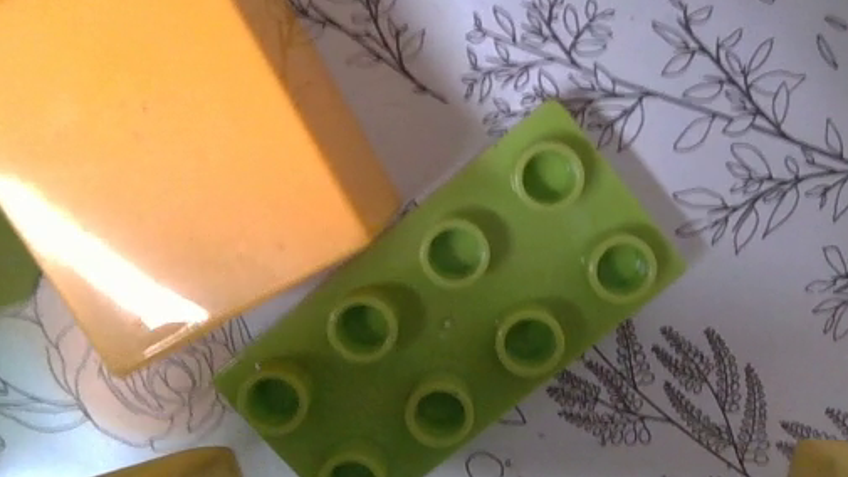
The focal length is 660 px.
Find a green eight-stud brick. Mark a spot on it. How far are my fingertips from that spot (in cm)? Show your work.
Where the fingertips would meet: at (517, 474), depth: about 9.3 cm
Green eight-stud brick: at (455, 335), depth: about 9.4 cm
Forward = object depth - fingertip depth = 9.4 - 9.3 = 0.1 cm
Right of the fingertips: about -0.9 cm
Down from the fingertips: about -2.0 cm
Straight-line distance = sqrt(forward^2 + right^2 + down^2) = sqrt(0.1^2 + (-0.9)^2 + (-2.0)^2) = 2.2 cm
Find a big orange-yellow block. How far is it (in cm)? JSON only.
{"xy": [170, 175], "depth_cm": 6.6}
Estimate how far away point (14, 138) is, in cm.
6.5
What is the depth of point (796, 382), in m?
0.11
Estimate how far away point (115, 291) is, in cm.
6.8
